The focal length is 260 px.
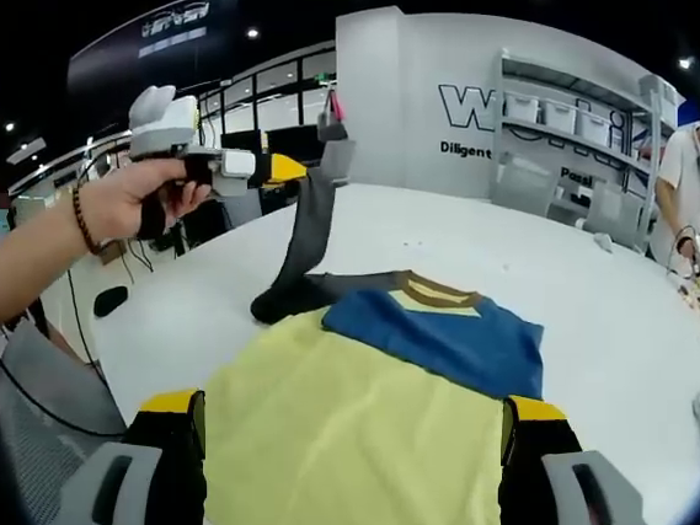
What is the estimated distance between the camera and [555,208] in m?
1.476

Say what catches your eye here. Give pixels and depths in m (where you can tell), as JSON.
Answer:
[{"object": "dark sleeve", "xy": [305, 237]}, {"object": "garment", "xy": [370, 439], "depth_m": 0.192}, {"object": "bench", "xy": [629, 339]}]

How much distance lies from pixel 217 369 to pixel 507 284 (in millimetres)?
483

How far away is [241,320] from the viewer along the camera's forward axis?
350mm

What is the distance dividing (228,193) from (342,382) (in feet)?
0.719

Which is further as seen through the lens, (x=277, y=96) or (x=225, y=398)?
(x=277, y=96)

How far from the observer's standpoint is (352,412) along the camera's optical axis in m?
0.219

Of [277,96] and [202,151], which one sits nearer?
[202,151]

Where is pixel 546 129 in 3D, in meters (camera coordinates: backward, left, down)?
(-1.325, -1.449, -1.018)

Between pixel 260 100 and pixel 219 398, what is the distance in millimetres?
4691

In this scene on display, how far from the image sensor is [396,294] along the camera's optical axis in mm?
385

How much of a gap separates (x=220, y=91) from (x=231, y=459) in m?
5.626

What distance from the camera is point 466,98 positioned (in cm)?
202.1

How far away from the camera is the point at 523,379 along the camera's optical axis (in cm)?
22.0

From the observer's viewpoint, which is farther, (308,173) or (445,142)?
(445,142)

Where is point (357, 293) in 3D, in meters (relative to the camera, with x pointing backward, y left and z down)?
(-0.366, -0.011, 0.044)

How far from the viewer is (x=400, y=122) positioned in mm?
2364

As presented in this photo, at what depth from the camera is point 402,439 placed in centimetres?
19.0
